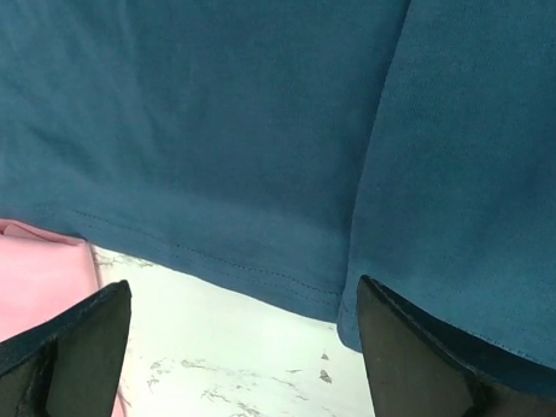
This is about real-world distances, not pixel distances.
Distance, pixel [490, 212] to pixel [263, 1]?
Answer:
Approximately 10.3 centimetres.
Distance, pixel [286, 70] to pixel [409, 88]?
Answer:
Approximately 4.1 centimetres.
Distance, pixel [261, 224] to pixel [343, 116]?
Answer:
Approximately 6.0 centimetres.
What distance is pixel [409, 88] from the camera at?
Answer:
15.2 centimetres from the camera.
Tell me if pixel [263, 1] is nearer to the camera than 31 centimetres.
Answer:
Yes
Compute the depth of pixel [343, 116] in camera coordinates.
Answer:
It's roughly 16.5 centimetres from the lens.
